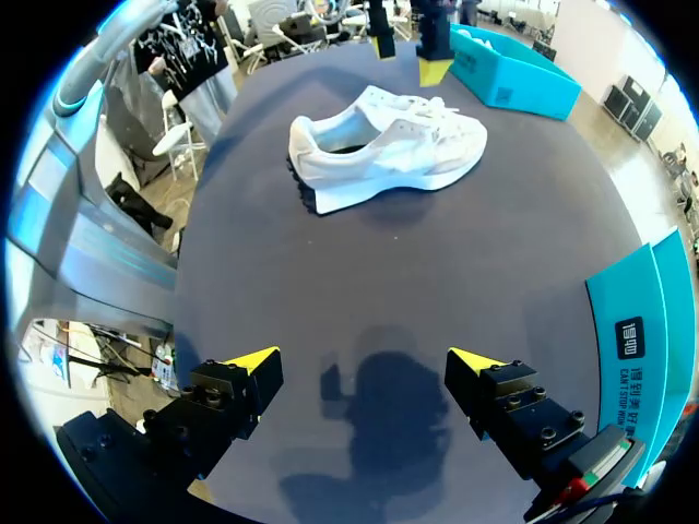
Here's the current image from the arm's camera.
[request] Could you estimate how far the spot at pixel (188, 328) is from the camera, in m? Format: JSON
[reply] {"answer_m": 0.263}
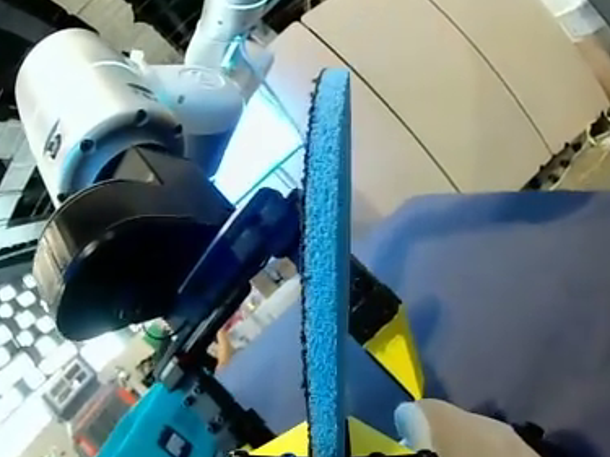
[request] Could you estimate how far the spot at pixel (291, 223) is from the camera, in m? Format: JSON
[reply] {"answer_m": 0.147}
